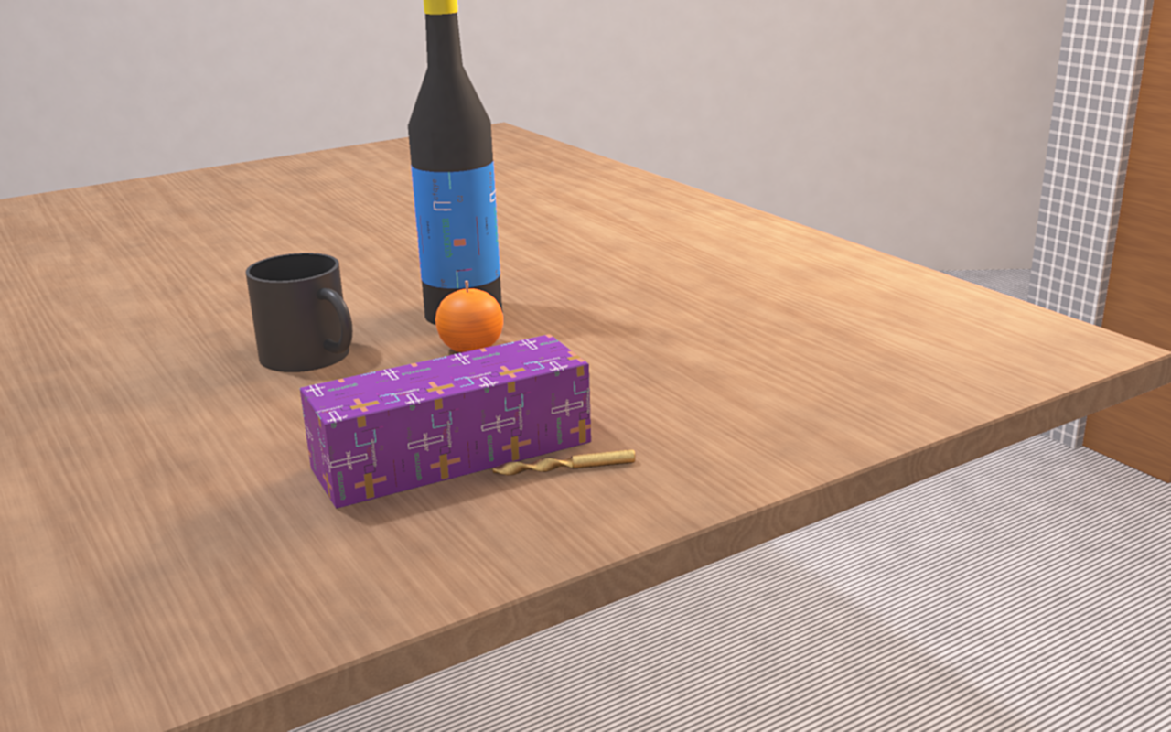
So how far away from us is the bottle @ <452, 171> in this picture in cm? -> 104.3 cm.
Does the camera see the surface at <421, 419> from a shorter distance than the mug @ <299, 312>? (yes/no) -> Yes.
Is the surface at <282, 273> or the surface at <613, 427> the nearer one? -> The surface at <613, 427>.
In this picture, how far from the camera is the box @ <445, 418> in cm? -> 81.4 cm.
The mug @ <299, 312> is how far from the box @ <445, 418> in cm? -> 24.8 cm.
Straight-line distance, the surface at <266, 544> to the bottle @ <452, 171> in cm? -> 41.5 cm.
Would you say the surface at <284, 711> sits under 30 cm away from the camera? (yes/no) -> No.
